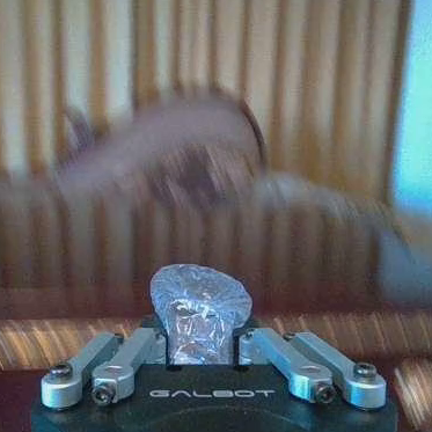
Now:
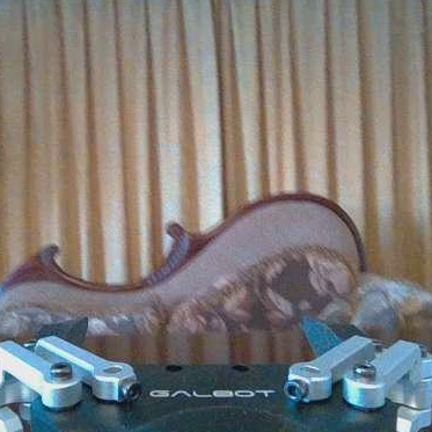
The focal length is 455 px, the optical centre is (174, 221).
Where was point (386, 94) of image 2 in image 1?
out of view
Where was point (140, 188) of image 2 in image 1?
[43, 72]
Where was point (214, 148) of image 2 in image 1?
[125, 34]
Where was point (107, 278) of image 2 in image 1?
[3, 166]
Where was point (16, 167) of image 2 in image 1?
out of view
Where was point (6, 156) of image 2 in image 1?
out of view
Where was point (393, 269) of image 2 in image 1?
[291, 173]
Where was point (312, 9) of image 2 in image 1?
out of view
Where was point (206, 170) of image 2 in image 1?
[115, 58]
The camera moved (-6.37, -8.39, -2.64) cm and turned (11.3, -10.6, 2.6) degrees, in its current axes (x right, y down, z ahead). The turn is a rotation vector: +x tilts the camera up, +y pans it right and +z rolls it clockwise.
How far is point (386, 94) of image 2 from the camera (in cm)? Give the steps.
In image 1: out of view, so can't triangulate
Depth by eye ≈ 247.6 cm
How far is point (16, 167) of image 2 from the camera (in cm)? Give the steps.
In image 1: out of view, so can't triangulate
Depth by eye ≈ 257.4 cm
